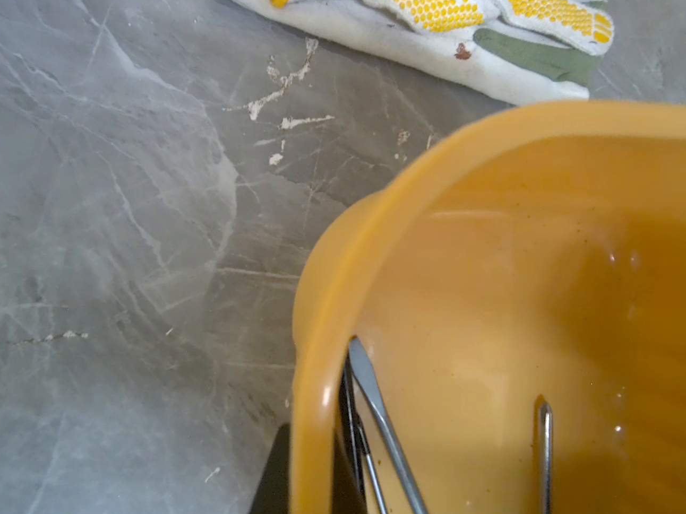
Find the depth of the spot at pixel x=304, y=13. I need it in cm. I'd estimate 18.3 cm.
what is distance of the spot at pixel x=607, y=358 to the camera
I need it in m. About 0.177 m.
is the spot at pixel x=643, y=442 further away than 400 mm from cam no
